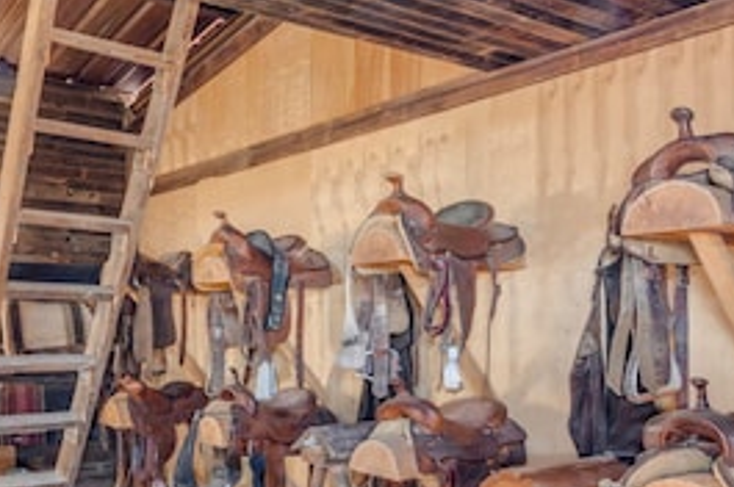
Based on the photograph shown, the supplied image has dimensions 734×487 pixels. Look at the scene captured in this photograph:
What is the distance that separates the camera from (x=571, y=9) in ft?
12.0

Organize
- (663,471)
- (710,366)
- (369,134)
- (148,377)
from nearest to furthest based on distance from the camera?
(663,471) → (710,366) → (369,134) → (148,377)

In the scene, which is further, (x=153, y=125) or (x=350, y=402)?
(x=350, y=402)

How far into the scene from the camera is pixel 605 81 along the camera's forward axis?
3.98 metres

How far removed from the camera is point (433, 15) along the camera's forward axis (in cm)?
360

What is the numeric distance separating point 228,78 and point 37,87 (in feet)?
9.51

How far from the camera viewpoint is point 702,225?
3.11 meters

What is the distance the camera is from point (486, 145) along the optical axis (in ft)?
14.5

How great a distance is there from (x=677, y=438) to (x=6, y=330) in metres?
4.68

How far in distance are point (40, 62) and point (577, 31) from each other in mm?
2172

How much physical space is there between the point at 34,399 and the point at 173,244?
1.59 meters

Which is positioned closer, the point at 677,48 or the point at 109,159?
the point at 677,48

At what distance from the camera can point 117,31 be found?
21.1 feet

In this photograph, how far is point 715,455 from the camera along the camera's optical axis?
2828mm

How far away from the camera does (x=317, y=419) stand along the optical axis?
464 cm

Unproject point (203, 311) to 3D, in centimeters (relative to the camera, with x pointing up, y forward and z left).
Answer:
(-47, 594, 115)

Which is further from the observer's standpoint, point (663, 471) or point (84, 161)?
point (84, 161)

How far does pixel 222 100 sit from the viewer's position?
6.17 metres

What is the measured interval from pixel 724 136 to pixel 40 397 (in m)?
4.72

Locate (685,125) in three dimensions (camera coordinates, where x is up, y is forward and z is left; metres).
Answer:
(0.38, 3.41, -1.07)

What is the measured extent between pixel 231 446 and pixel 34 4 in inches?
98.8

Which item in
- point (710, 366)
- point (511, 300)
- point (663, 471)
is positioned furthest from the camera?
point (511, 300)

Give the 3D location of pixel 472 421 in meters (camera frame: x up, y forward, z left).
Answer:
(-0.78, 3.81, -0.44)
